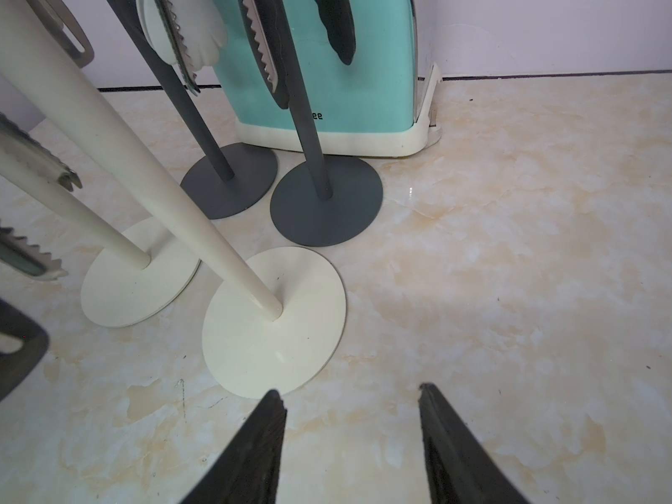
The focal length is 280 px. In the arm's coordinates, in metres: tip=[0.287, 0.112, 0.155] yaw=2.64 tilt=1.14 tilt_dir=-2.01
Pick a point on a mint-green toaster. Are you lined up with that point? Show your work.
Mint-green toaster: at (368, 97)
Spot straight below the gripper: (381, 447)
Error right in the image ≈ 0.009 m, after correcting for the viewing angle (in raw pixels, the point is left of the landing spot)
Error up in the image ≈ 0.285 m
Image right, in the arm's axes = (cos(yaw), sin(yaw)) = (cos(2.64), sin(2.64)) = (-0.877, 0.481)
Image up, in the arm's axes = (-sin(yaw), cos(yaw)) = (-0.481, -0.877)
Move = error right × image right + error up × image up = 0.009 × (-0.877, 0.481) + 0.285 × (-0.481, -0.877) = (-0.145, -0.246) m
Target = tip + move = (0.287, 0.112) + (-0.145, -0.246) = (0.142, -0.134) m
Distance to move = √((-0.145)² + (-0.246)²) = 0.286 m
Lined up (within 0.02 m)? 0.286 ≥ 0.02, so no
